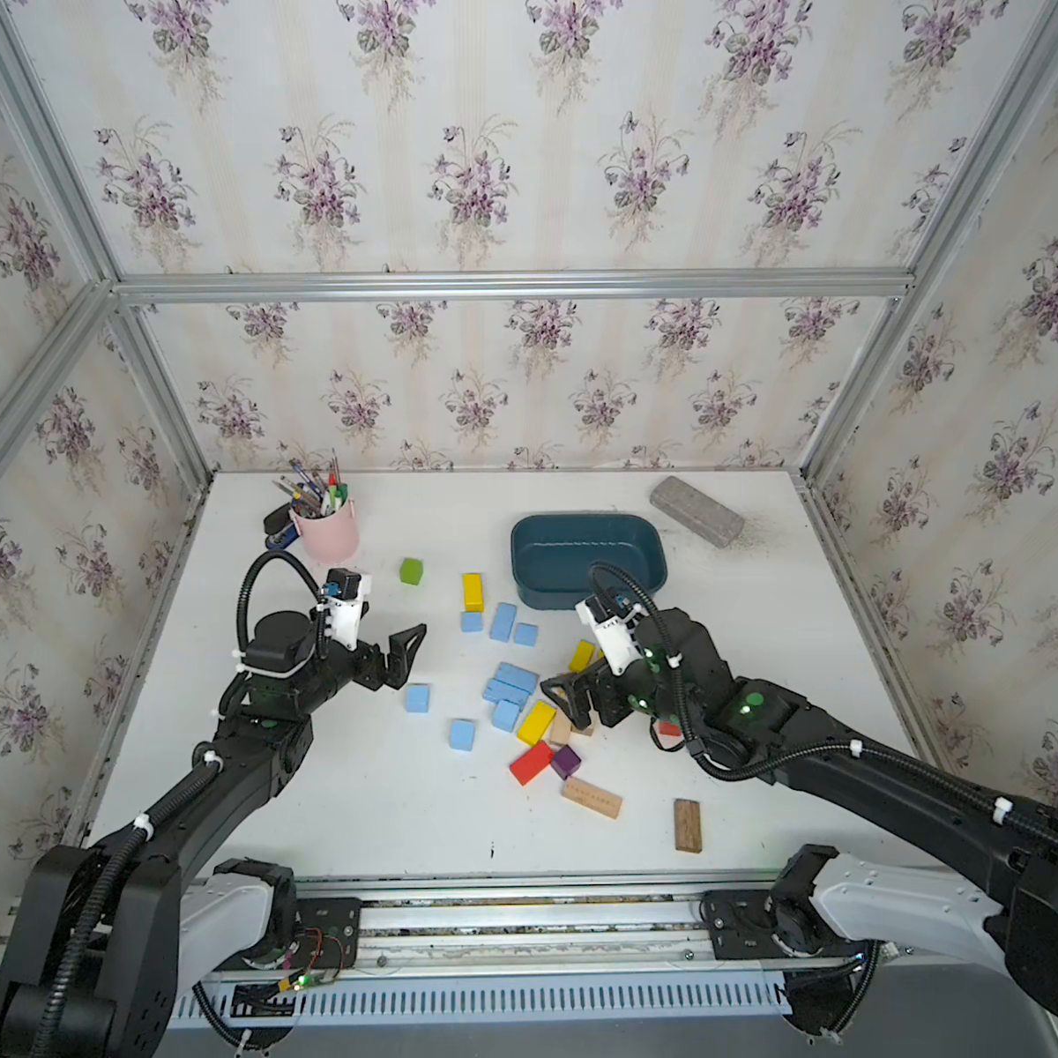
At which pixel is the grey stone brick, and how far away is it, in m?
(696, 510), 1.137 m
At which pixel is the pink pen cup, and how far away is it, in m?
(332, 539), 1.033 m
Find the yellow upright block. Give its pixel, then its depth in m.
(472, 585), 1.034 m
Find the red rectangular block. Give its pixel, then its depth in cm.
(525, 768), 87.0 cm
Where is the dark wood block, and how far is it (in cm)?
(686, 811), 82.6 cm
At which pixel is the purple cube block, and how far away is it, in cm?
(566, 760), 85.7 cm
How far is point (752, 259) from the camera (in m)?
0.97
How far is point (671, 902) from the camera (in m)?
0.78
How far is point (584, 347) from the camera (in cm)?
108.7
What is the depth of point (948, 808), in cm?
46.4
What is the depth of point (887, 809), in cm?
49.5
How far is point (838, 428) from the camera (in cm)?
117.9
